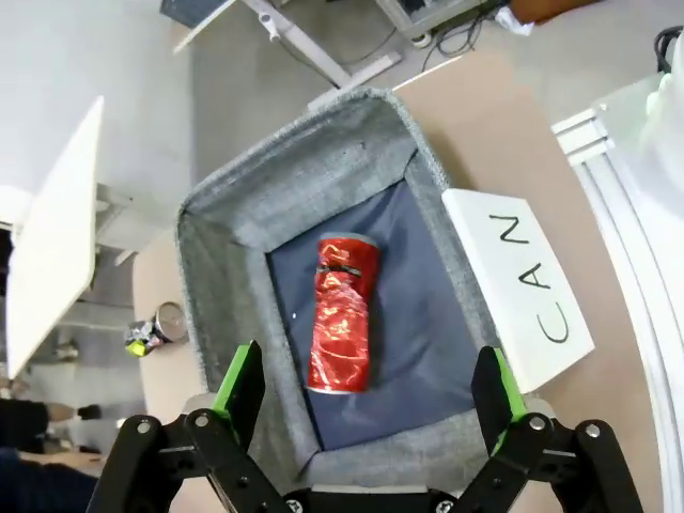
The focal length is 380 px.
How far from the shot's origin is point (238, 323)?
383 millimetres

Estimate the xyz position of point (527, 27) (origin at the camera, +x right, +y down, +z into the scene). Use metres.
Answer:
(0.624, -0.875, 1.058)

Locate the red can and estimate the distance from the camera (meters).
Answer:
(345, 312), 0.338 meters

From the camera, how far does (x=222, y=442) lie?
8.7 cm

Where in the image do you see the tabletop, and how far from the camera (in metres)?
[492,118], 0.340 metres

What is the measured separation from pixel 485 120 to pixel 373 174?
12.6 cm

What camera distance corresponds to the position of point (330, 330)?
1.101 feet

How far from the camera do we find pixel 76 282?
2.477 ft

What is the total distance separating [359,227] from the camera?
0.391m

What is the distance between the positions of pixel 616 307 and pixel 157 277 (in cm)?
63.3

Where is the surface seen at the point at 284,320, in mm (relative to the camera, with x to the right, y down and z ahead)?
(-70, 47, 407)

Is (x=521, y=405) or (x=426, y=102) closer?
(x=521, y=405)

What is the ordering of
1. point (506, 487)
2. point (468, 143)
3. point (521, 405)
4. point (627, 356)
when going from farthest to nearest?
point (468, 143) > point (627, 356) > point (521, 405) > point (506, 487)

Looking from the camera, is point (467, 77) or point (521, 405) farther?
point (467, 77)

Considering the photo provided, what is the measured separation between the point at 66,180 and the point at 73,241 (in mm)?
294

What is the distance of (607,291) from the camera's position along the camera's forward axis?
262 millimetres

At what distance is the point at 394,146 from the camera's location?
0.352m

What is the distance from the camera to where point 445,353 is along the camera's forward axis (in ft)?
1.021

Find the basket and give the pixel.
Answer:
(310, 139)

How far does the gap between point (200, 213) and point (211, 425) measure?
0.349 metres
